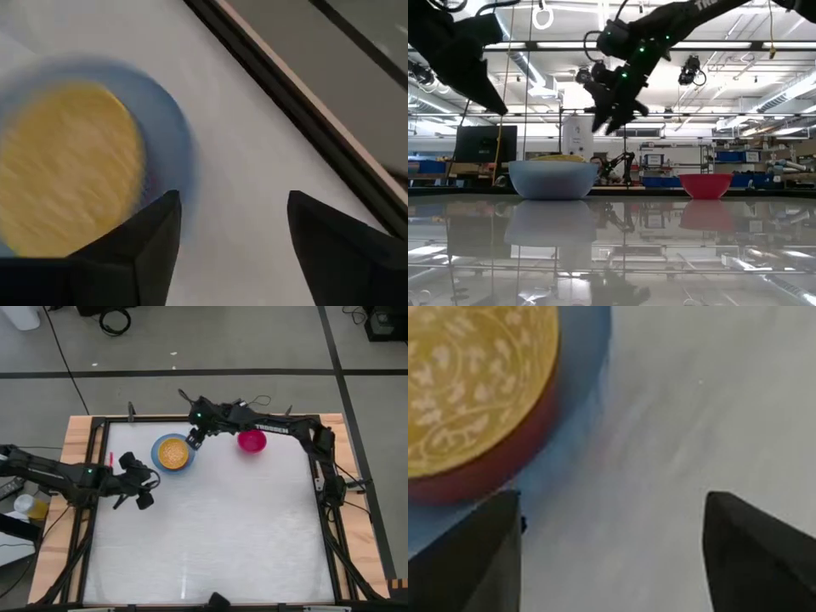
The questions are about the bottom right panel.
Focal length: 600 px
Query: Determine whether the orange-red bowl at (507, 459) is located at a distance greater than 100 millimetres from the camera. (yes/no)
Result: yes
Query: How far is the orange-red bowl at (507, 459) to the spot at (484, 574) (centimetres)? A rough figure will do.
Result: Roughly 13 centimetres.
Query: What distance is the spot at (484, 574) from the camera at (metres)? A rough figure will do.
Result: Approximately 0.07 metres.
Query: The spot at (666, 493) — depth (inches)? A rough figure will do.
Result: 10 inches or so.
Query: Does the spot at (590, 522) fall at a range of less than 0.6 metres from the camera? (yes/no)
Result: yes
